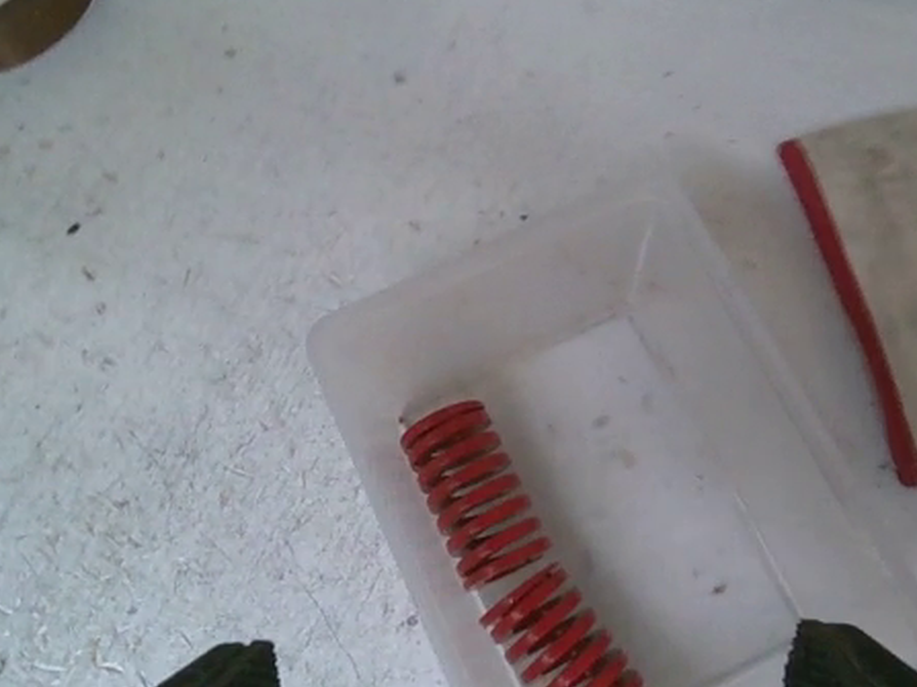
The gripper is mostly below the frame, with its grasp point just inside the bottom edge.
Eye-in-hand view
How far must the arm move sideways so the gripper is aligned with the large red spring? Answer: 0.9 cm right
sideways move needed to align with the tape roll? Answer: 20.5 cm left
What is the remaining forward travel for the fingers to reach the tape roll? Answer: 26.1 cm
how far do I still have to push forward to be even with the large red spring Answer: 10.1 cm
